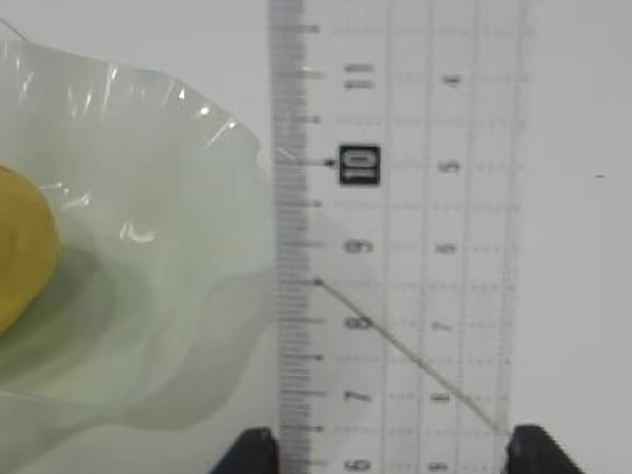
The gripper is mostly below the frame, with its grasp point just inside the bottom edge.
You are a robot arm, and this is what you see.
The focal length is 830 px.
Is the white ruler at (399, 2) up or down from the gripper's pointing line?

up

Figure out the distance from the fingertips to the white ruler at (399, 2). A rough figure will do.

approximately 0.06 m

